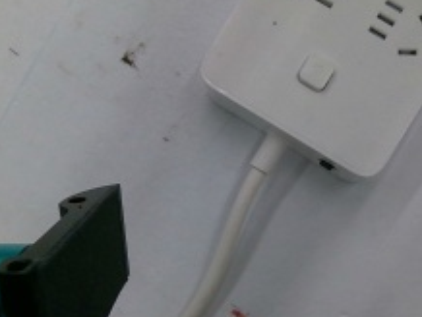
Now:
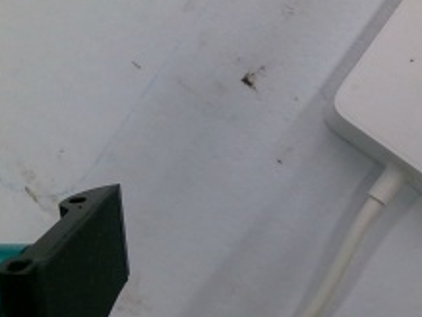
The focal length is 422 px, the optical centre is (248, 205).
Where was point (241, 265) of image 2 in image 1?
[135, 248]
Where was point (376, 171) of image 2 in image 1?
[260, 140]
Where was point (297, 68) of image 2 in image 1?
[176, 43]
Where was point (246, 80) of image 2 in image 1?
[126, 59]
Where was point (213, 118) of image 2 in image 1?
[96, 101]
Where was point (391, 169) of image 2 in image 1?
[271, 137]
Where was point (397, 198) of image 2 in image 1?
[281, 165]
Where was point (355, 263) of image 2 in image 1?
[249, 237]
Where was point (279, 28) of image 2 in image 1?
[156, 3]
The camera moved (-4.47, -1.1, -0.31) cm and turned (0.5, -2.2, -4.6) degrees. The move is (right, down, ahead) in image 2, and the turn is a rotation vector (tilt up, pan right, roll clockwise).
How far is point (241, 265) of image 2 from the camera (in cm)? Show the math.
Same point in image 1: (135, 248)
Lens distortion: small
Without the rotation = (135, 248) rotated by (-0.5, 2.2, 4.6) degrees = (149, 243)
Parallax in x = 149 - 241 = -92 px
Pixels from centre = 149 - 248 = -99 px
Depth = (focal length * move right - pixels from centre * move ahead) / parallax = (422 * (-4.47) - (-99) * (-0.31)) / (-92) = (-1886.34 - 30.69) / (-92) = -1917.03 / (-92) = 20.8 cm
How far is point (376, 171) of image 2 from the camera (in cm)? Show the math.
Same point in image 1: (260, 140)
Lens distortion: small
Without the rotation = (260, 140) rotated by (-0.5, 2.2, 4.6) degrees = (281, 145)
Parallax in x = 281 - 376 = -95 px
Pixels from centre = 281 - 248 = 33 px
Depth = (focal length * move right - pixels from centre * move ahead) / parallax = (422 * (-4.47) - 33 * (-0.31)) / (-95) = (-1886.34 - (-10.23)) / (-95) = -1876.11 / (-95) = 19.7 cm
